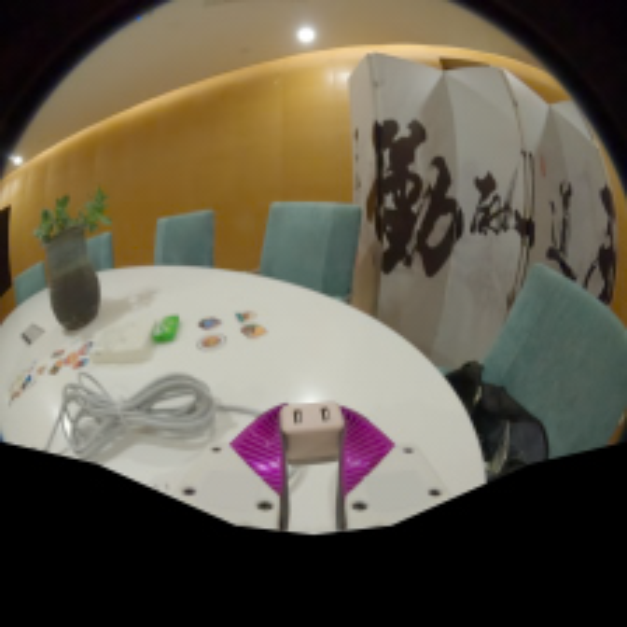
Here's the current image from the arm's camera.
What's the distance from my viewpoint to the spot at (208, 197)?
7.6 ft

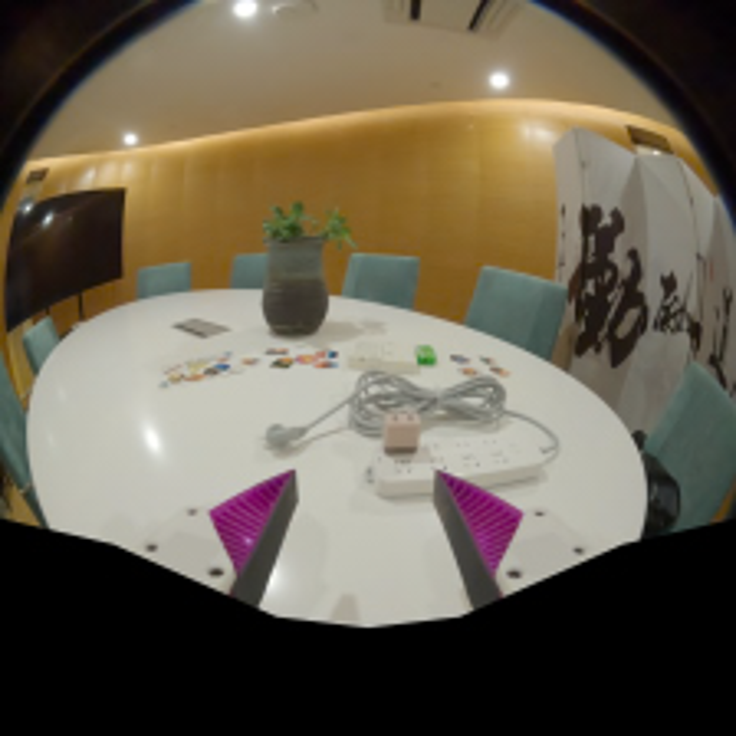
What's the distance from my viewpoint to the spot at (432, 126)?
6.7 ft

